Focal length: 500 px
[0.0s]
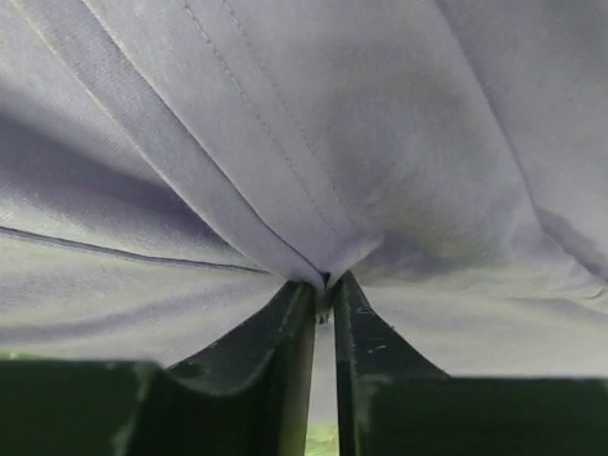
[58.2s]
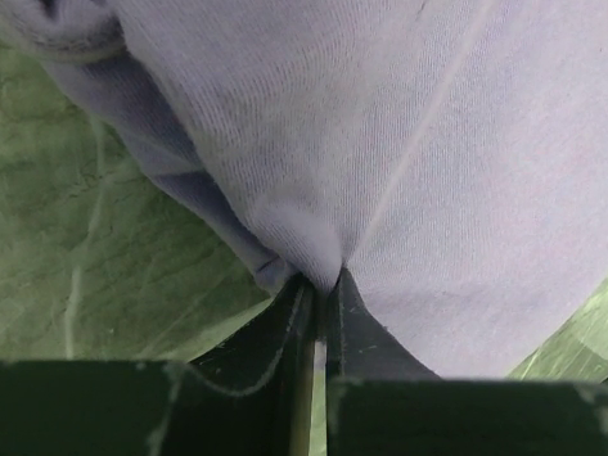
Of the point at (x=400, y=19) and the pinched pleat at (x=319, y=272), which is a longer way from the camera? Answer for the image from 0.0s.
The pinched pleat at (x=319, y=272).
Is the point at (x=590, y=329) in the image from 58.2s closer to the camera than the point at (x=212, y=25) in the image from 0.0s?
No.
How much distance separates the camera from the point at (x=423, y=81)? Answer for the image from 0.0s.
11.4 centimeters.
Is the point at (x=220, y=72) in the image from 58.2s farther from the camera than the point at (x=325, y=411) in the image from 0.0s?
No.
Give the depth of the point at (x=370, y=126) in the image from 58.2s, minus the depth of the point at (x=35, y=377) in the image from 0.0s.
9.4 centimeters.
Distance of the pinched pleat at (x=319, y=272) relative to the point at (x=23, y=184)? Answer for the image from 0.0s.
7.9 centimeters.
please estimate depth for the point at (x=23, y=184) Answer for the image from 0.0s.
12.5 centimeters.
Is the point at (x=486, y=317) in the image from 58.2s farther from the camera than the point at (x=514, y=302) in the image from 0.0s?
Yes.
